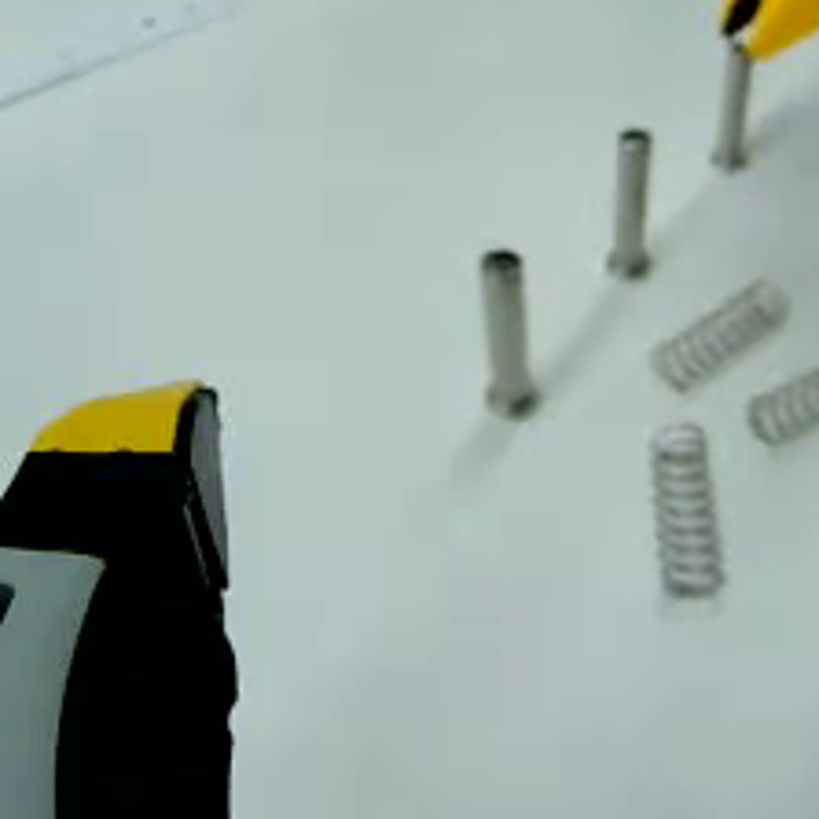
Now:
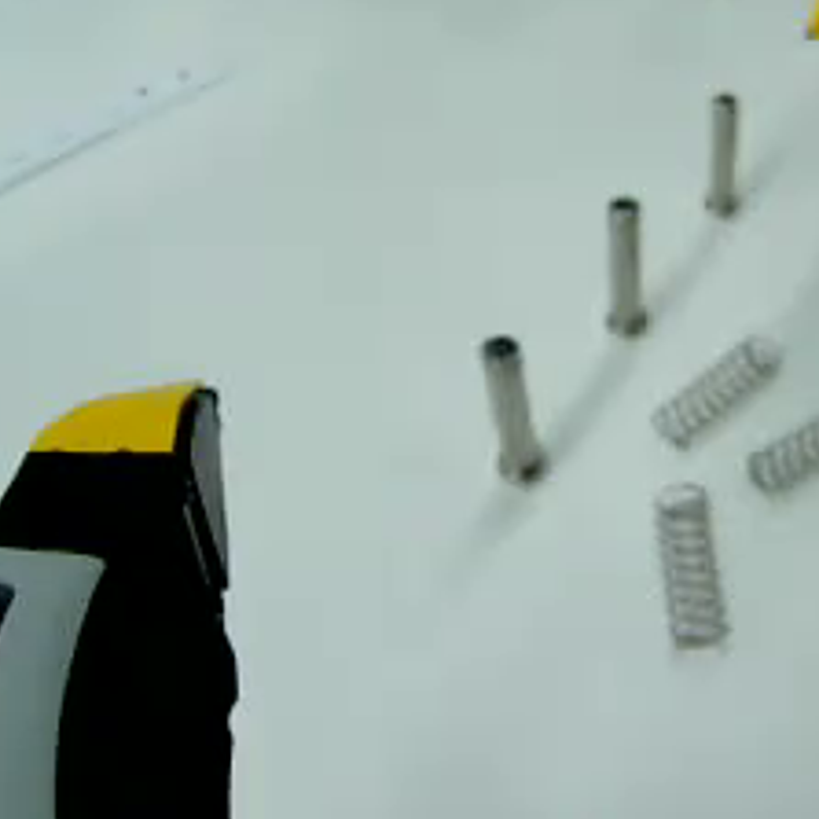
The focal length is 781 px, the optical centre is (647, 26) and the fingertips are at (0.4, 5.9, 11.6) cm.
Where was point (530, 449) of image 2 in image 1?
[523, 383]
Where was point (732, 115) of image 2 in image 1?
[745, 73]
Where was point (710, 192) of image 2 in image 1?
[718, 147]
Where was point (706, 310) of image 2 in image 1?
[711, 258]
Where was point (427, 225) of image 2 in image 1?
[427, 160]
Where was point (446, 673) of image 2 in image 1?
[421, 610]
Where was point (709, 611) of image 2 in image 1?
[704, 559]
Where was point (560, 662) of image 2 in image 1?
[543, 605]
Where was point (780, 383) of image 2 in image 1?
[785, 332]
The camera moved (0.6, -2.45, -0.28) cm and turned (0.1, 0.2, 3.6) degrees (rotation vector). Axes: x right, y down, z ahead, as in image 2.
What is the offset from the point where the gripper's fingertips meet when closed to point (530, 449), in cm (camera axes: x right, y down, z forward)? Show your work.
Same point in image 1: (523, 383)
Lens distortion: too large to triangulate
Estimated depth ≈ 21.6 cm
Right of the camera ≈ -3.6 cm
Down from the camera ≈ 13.2 cm
From the fingertips = (right, down, depth) - fingertips = (-3.6, 13.2, 21.6) - (0.4, 5.9, 11.6) = (-4.0, 7.3, 10.0) cm
Between the fingers? no
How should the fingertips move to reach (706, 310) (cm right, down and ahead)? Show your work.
Same point in image 1: (711, 258)
Lens distortion: too large to triangulate
Estimated depth ≈ 29.8 cm
Right of the camera ≈ 2.4 cm
Down from the camera ≈ 11.4 cm
From the fingertips = (right, down, depth) - fingertips = (2.4, 11.4, 29.8) - (0.4, 5.9, 11.6) = (2.0, 5.5, 18.2) cm
Between the fingers? no
